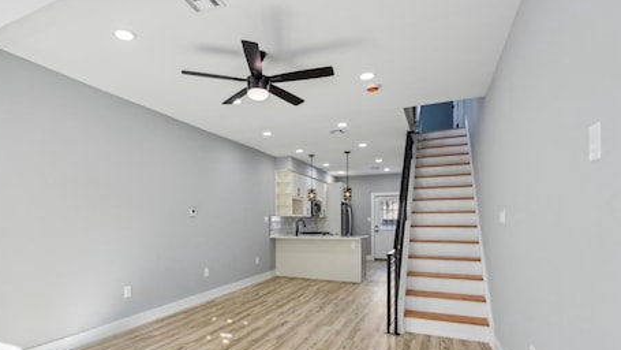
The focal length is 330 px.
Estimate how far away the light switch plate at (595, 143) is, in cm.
122.9
